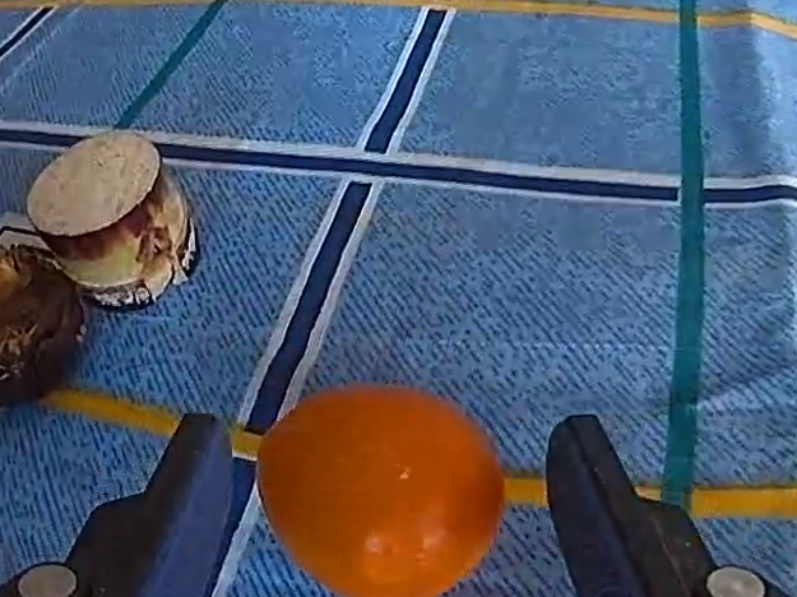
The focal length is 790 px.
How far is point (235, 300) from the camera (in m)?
0.171
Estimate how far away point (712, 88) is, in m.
0.199
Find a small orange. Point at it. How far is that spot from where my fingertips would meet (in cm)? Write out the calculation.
Where the fingertips would meet: pixel (391, 447), depth ~ 12.9 cm
Small orange: pixel (378, 482), depth ~ 10.5 cm
Ahead = object depth - fingertip depth = 10.5 - 12.9 = -2.4 cm
Right of the fingertips ~ -0.2 cm
Down from the fingertips ~ -0.2 cm
Total distance = sqrt(ahead**2 + right**2 + down**2) = sqrt((-2.4)**2 + (-0.2)**2 + (-0.2)**2) = 2.4 cm
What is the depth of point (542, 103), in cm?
20.4
